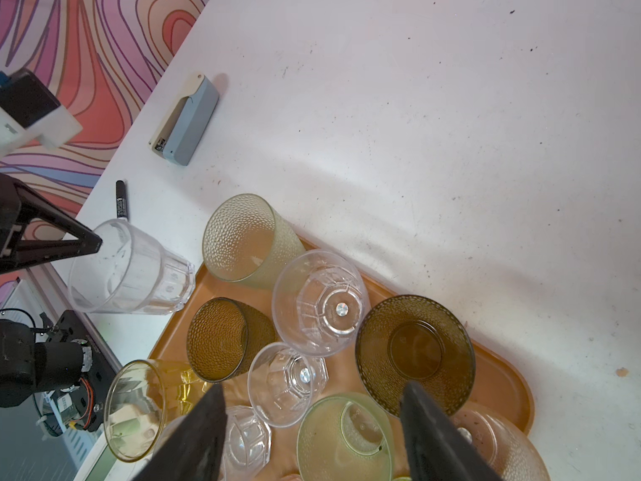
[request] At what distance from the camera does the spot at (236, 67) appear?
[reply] 50.0 cm.
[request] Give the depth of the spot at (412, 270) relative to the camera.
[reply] 30.6 cm.
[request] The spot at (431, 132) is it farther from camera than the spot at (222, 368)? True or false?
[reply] True.
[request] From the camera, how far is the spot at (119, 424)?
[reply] 27.2 cm.
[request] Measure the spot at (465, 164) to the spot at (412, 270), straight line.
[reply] 12.6 cm.
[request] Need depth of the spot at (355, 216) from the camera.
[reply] 34.4 cm.
